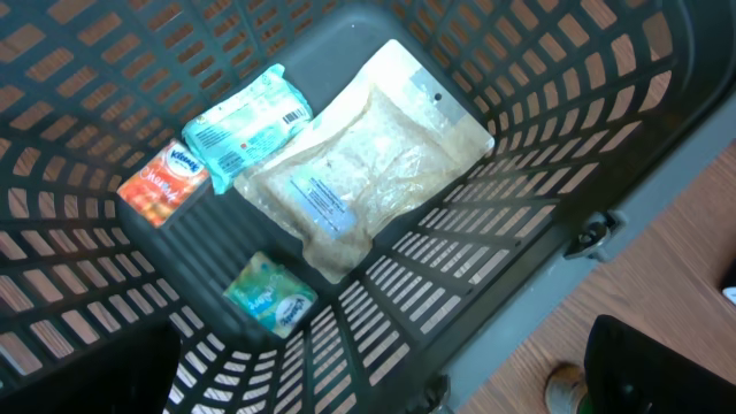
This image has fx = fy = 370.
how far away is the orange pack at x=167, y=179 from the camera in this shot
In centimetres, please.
34.8 centimetres
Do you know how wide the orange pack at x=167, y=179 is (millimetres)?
48 millimetres
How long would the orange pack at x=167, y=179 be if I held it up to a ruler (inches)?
2.8 inches
